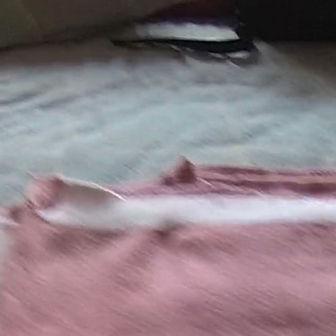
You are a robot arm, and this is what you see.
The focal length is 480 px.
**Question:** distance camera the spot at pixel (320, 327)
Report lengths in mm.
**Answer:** ~227 mm

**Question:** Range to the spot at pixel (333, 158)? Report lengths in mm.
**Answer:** ~425 mm

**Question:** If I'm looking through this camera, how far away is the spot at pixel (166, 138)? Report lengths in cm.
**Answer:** ~43.9 cm

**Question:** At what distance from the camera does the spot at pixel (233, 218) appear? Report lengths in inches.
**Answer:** ~11.9 in

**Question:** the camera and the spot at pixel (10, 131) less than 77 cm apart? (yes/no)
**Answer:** Yes

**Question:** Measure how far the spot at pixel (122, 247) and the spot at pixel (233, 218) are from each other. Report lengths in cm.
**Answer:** ~7.5 cm

